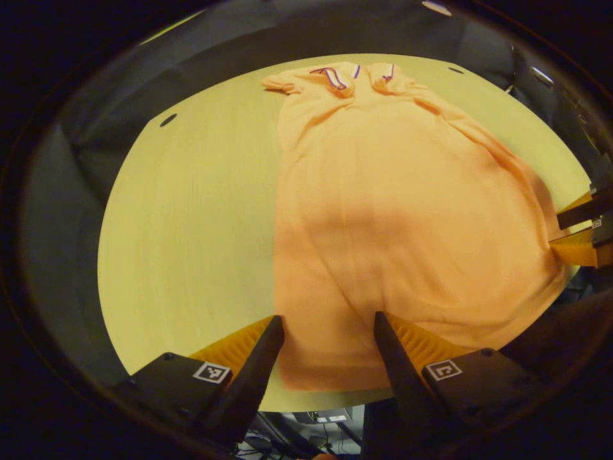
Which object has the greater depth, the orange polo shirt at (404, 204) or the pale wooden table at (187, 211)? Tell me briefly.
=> The farther one is the pale wooden table.
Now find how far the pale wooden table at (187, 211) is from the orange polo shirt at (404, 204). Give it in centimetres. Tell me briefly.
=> They're about 23.1 centimeters apart.
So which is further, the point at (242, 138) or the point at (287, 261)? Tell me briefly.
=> The point at (242, 138) is further.
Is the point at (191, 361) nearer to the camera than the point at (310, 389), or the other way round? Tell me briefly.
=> The point at (191, 361) is closer to the camera.
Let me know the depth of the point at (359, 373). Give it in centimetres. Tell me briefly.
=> Approximately 11.8 centimeters.
